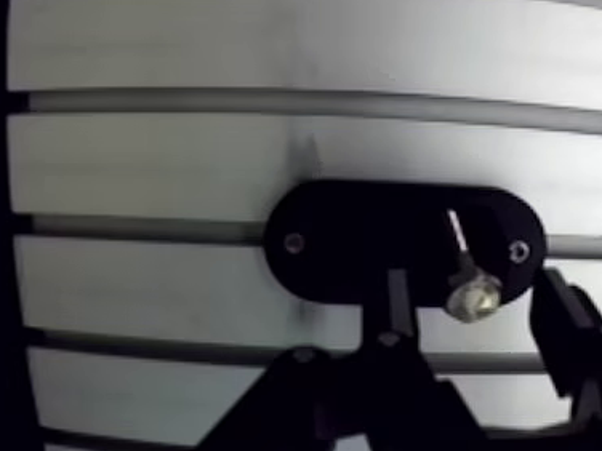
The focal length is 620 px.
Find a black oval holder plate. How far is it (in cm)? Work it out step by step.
Pixel: (353, 229)
Opposite edges: (264, 239), (544, 250)
Span in the image = √((544 − 264)² + (250 − 239)²) = 280 px
Physical span ≈ 10.2 cm
Distance = focal length × physical span ÷ span in the image = 620 × 10.2 ÷ 280 = 22.6 cm
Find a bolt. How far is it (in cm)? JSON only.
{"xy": [293, 240], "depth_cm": 21.7}
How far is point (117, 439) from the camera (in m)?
0.252
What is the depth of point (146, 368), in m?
0.239
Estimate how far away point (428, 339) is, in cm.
23.9
